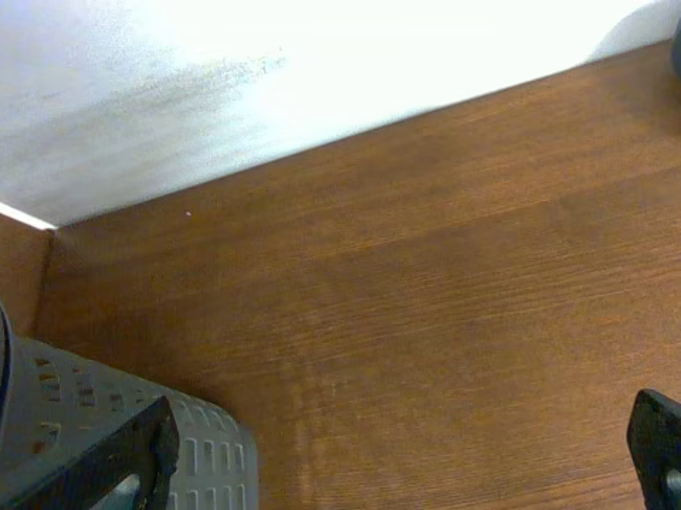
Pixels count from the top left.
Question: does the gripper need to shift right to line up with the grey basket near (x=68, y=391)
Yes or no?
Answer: no

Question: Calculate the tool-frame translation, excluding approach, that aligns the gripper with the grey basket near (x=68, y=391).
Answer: 17.3 centimetres to the left / 9.3 centimetres down

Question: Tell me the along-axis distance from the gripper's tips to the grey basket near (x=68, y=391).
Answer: 10.8 centimetres

